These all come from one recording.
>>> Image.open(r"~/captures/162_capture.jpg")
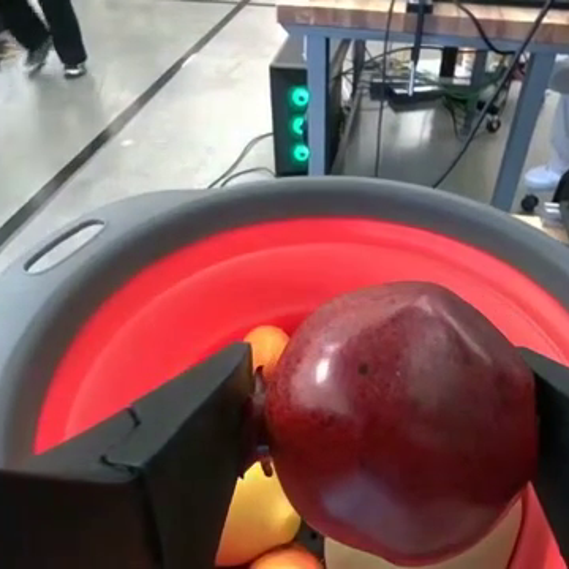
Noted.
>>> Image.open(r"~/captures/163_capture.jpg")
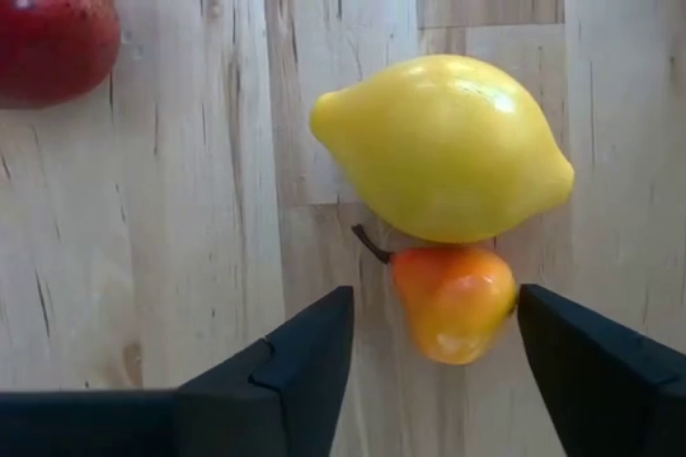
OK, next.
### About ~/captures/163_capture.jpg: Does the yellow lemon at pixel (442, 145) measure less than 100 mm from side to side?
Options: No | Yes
Yes

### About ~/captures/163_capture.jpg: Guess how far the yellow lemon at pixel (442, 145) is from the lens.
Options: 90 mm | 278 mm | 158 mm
90 mm

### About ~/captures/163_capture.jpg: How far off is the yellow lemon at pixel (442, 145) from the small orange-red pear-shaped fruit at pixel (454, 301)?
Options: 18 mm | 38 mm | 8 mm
38 mm

